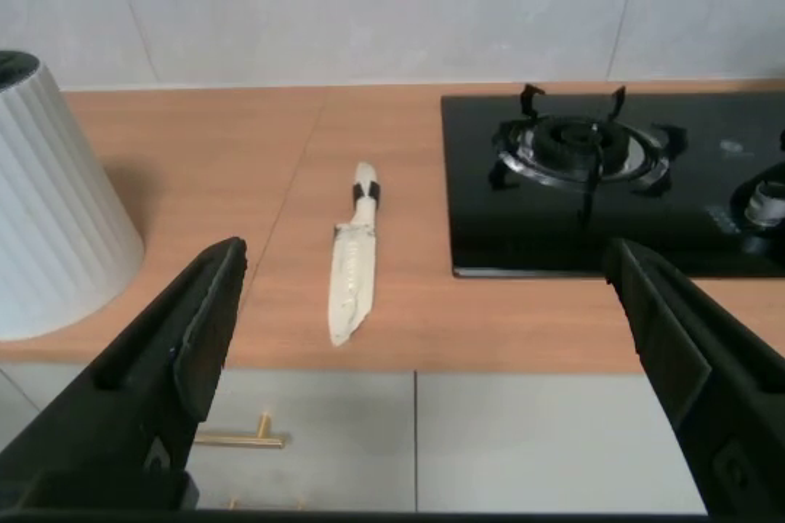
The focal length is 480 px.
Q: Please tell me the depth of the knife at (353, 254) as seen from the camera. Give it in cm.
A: The knife at (353, 254) sits about 46.6 centimetres away.
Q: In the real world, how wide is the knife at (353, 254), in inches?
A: Looks like 1.7 inches.
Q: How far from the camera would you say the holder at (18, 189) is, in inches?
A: The depth is 14.1 inches.
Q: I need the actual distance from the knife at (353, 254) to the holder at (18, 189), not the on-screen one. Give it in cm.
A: 27.3 centimetres
